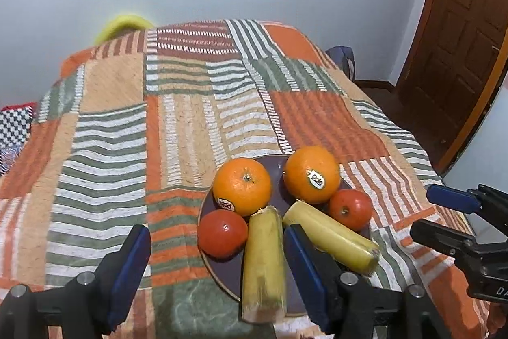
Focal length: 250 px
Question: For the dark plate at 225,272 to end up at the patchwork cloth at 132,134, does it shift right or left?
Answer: left

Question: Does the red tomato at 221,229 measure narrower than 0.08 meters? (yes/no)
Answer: yes

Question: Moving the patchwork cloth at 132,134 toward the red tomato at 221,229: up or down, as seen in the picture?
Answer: down

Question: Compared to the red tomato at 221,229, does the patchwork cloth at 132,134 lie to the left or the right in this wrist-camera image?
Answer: left

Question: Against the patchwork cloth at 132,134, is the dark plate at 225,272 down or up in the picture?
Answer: down

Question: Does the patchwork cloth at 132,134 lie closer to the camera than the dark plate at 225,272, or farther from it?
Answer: farther

